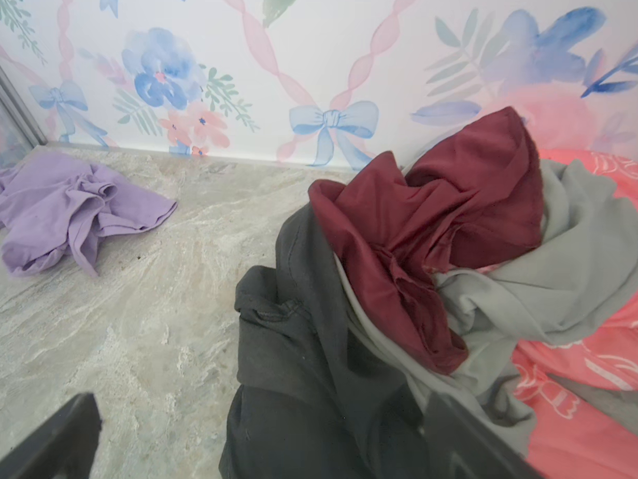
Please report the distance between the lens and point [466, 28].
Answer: Point [466, 28] sits about 17.6 inches away.
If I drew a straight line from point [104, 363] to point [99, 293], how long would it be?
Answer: Close to 4.1 inches.
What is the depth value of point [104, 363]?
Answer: Roughly 15.6 inches.
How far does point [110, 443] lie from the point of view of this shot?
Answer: Estimated at 13.7 inches.
